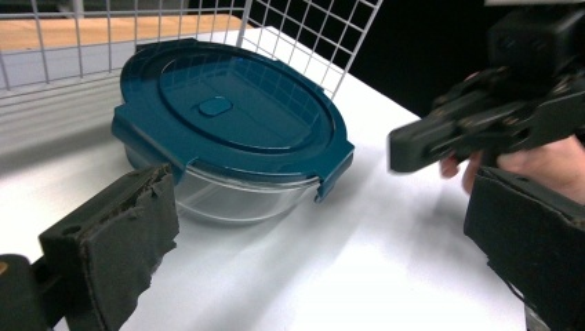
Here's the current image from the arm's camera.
nearer the camera, the surface at 94,83 or the surface at 520,185 ... the surface at 520,185
range to the surface at 294,90 ... 23.8 cm
range to the surface at 297,175 ... 17.3 cm
